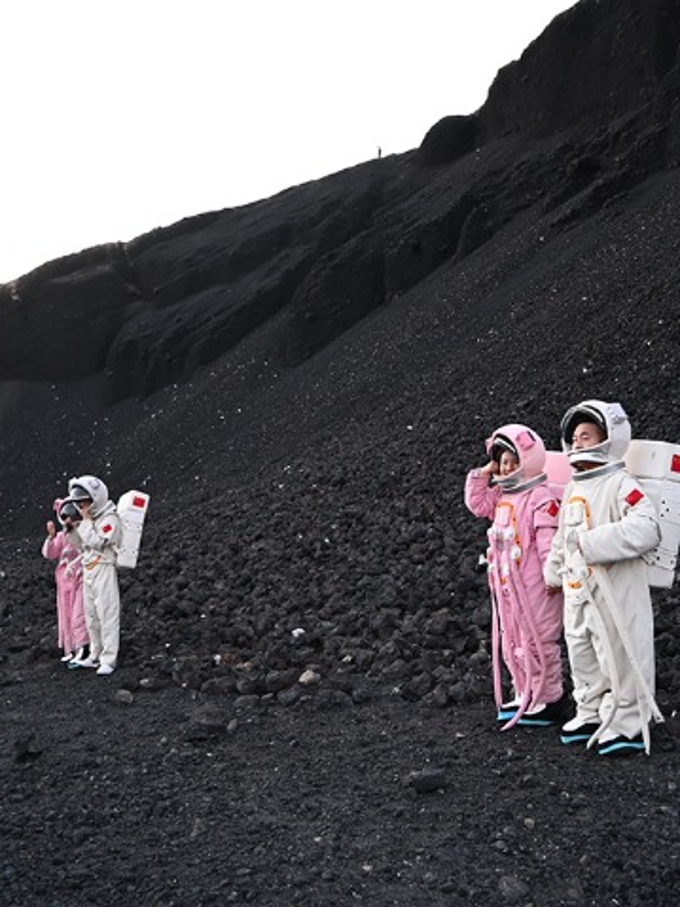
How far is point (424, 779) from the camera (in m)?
4.83
